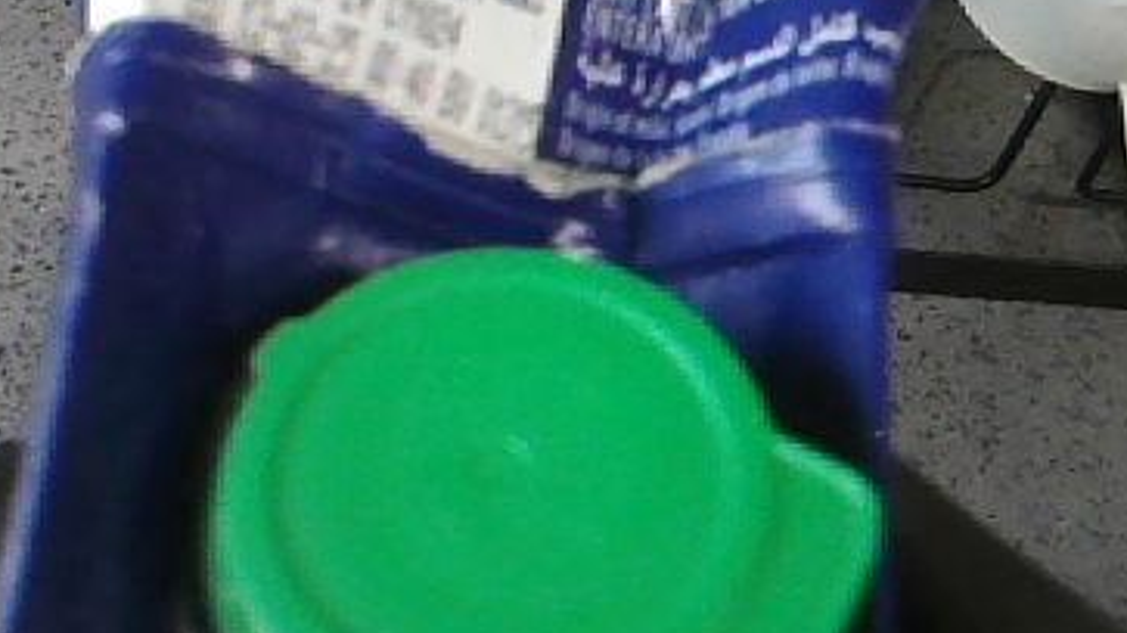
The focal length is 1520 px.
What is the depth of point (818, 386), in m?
0.092
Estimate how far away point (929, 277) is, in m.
0.352
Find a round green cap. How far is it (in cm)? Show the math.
Pixel: (520, 538)
Edges: (209, 527), (877, 527)
Span in pixels = 877 - 209 = 668 px
Physical span ≈ 3.5 cm
Distance from the camera = focal length × physical span / span in pixels = 1520 × 3.5 / 668 = 8.0 cm
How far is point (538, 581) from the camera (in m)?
0.078
